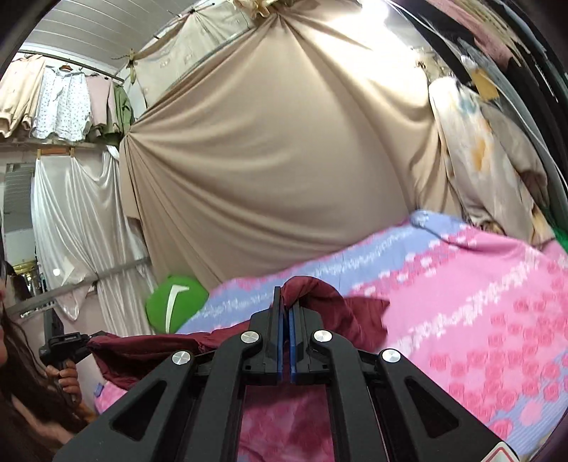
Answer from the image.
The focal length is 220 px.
Taking pixel (347, 114) as the closer one, how much farther is pixel (235, 193)? No need to be exact.

17 centimeters

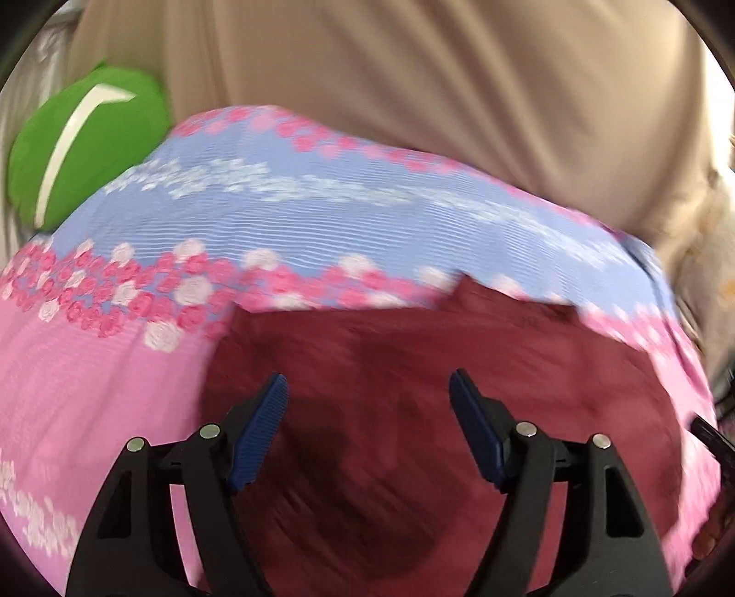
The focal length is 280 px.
Taking pixel (424, 292) as the closer one, how much farther is pixel (590, 238)? No need to be exact.

17 centimeters

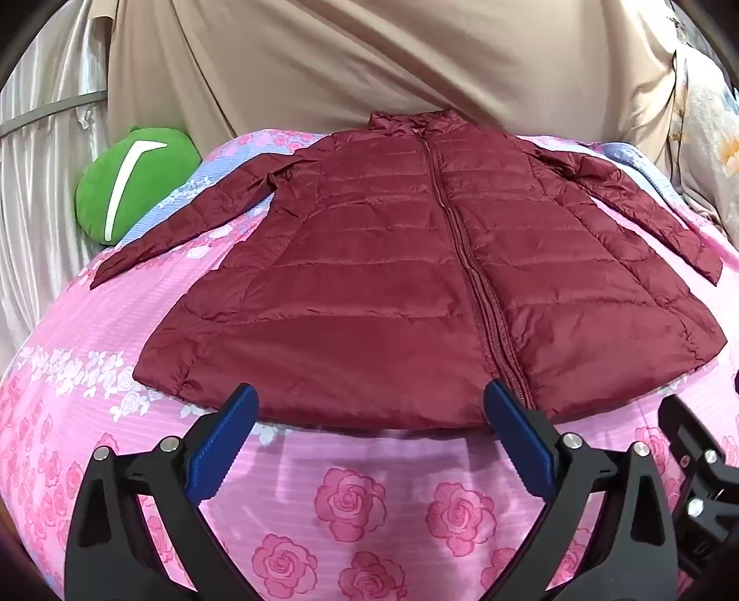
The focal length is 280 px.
Taking pixel (373, 426) as the closer one, how much farther is pixel (123, 337)? No need to be exact.

9 centimeters

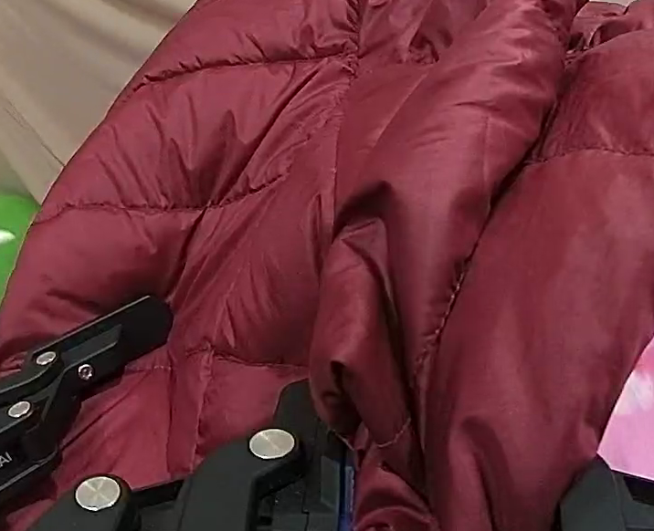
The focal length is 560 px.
Taking pixel (500, 359) as the closer one, how much farther is pixel (69, 30)? No need to be exact.

54 centimeters

